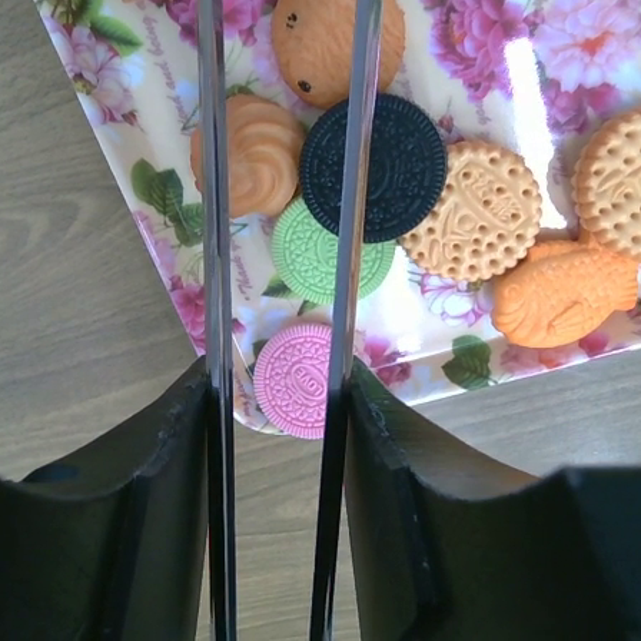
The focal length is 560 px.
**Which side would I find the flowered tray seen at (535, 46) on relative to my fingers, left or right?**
right

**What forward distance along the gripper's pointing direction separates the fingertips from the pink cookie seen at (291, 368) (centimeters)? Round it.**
4cm

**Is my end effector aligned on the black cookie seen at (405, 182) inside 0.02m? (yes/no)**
no

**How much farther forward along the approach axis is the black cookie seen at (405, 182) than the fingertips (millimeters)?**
56mm

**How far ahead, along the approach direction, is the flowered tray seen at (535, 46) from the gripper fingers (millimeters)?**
91mm

